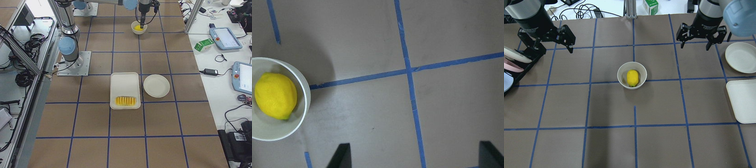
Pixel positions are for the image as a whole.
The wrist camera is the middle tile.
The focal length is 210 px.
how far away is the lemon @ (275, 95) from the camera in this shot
14.8 in.
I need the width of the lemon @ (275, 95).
3.2 in.
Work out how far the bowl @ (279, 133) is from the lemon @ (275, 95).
2.8 in.
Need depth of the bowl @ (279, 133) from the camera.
15.3 in.
